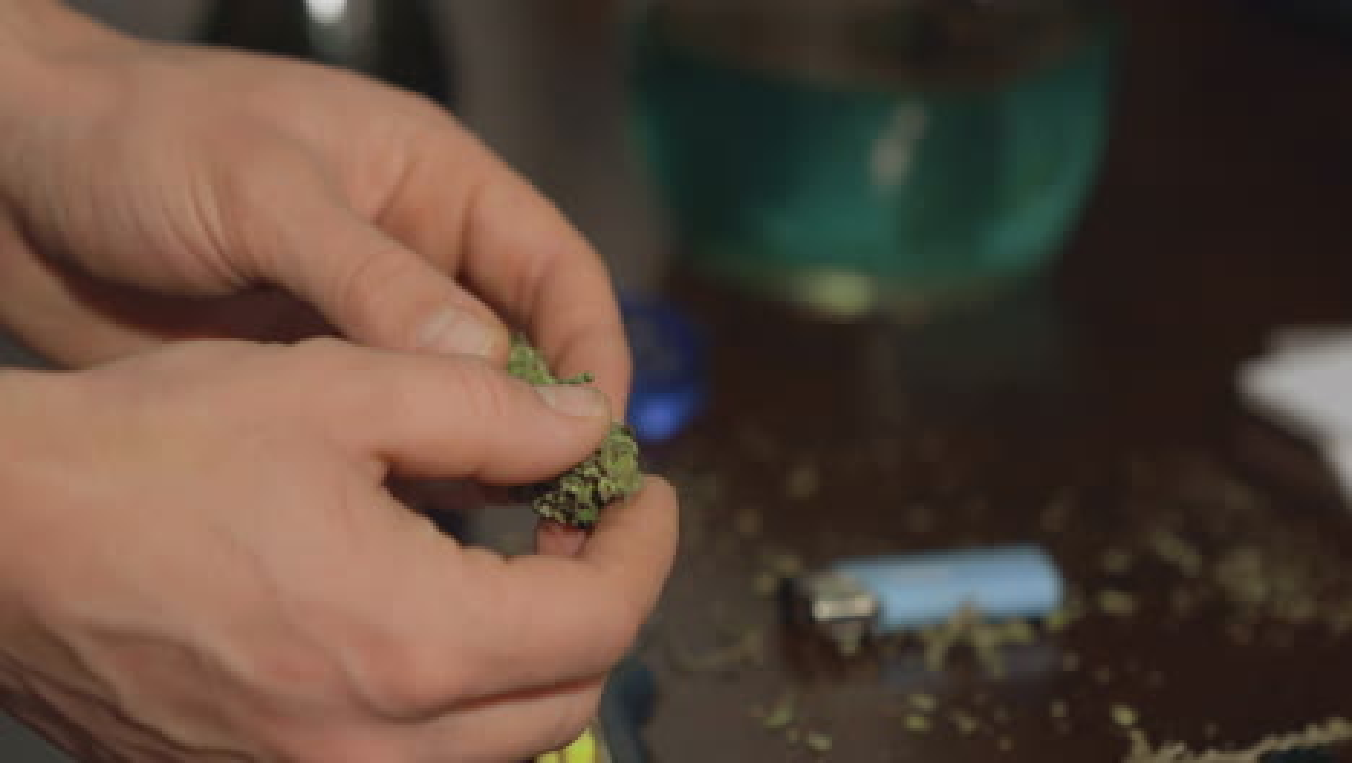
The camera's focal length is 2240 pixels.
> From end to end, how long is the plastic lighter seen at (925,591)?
Around 2.9 inches.
